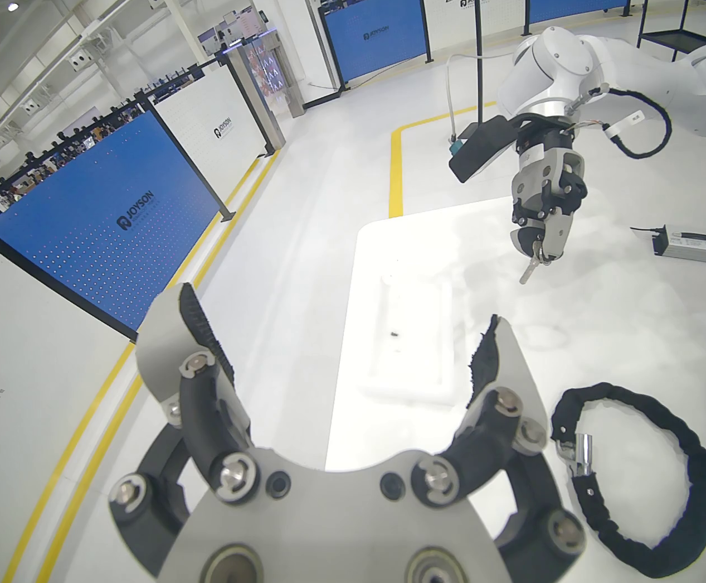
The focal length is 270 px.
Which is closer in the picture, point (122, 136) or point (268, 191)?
point (122, 136)

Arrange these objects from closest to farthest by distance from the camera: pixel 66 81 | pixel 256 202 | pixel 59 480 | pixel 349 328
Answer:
pixel 349 328, pixel 59 480, pixel 256 202, pixel 66 81

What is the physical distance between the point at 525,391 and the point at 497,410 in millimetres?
17

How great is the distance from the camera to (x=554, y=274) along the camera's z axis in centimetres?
52.7

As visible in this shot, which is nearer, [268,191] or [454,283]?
[454,283]

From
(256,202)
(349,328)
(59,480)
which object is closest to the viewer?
(349,328)

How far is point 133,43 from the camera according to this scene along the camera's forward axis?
3.798 m

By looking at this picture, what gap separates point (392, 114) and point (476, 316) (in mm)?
3344

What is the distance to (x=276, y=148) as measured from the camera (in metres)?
3.644

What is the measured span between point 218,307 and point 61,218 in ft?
3.561

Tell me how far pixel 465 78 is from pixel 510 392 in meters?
4.212

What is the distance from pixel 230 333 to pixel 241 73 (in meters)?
3.243

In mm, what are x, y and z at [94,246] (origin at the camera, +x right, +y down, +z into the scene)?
(-1738, -308, 1625)

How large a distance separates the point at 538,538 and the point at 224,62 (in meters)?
4.140

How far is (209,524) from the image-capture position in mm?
49

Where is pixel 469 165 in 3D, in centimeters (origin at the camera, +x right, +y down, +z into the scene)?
(12.6, -13.6, 29.3)

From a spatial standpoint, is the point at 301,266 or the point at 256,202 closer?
the point at 301,266

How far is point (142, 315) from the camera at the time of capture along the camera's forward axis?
76.89 inches

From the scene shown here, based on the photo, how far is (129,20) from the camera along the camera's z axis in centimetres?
360.6

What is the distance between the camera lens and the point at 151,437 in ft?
4.355

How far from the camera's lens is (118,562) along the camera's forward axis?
935 mm

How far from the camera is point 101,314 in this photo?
1.673 m

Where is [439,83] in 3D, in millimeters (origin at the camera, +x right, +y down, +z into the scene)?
(1074, -2579, 3295)
